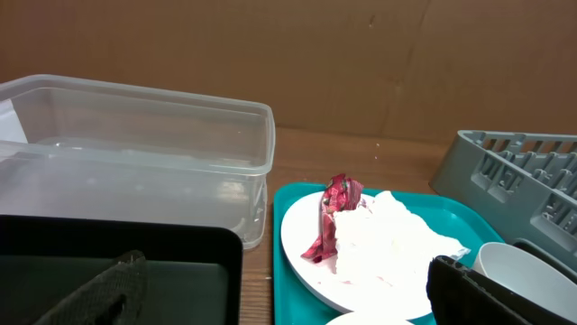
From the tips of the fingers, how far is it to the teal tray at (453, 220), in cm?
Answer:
around 41.0 centimeters
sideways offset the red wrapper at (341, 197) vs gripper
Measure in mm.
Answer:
65 millimeters right
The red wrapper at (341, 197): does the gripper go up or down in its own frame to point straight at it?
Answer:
down
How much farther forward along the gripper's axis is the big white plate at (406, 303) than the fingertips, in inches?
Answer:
around 4.8 inches
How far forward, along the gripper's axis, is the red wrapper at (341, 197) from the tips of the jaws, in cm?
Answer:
around 24.0 centimeters
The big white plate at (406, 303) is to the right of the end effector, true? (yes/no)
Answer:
yes
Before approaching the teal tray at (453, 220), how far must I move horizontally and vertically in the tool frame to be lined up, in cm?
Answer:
24.0 centimeters right; 18.9 centimeters down
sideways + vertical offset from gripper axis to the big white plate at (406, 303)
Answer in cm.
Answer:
11.3 centimeters right; 17.3 centimeters down
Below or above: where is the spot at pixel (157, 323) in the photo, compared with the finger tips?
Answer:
below
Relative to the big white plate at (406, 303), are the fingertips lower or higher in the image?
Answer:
higher
